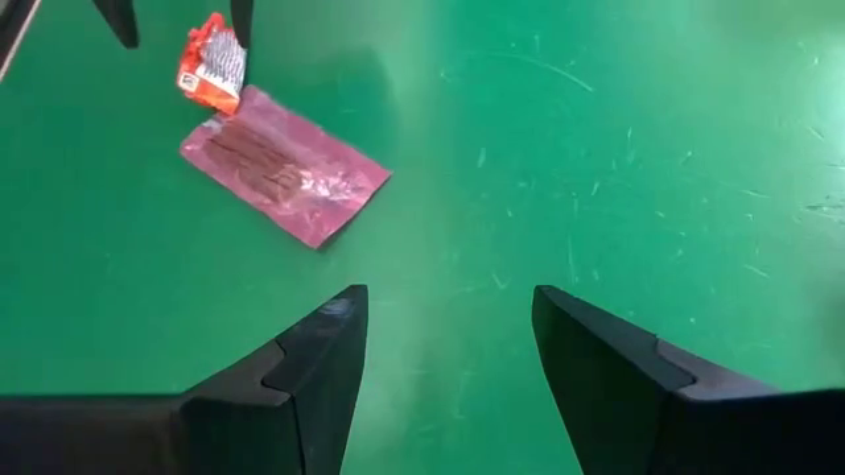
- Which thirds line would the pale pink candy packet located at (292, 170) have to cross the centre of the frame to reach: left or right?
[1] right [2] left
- [1] right
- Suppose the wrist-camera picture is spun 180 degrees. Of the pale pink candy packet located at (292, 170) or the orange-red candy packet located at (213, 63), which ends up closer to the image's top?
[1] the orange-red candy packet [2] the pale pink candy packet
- [2] the pale pink candy packet
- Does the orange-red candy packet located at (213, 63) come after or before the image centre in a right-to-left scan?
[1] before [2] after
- [2] after
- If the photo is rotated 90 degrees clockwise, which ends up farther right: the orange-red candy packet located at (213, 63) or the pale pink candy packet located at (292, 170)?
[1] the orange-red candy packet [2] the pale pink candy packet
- [1] the orange-red candy packet
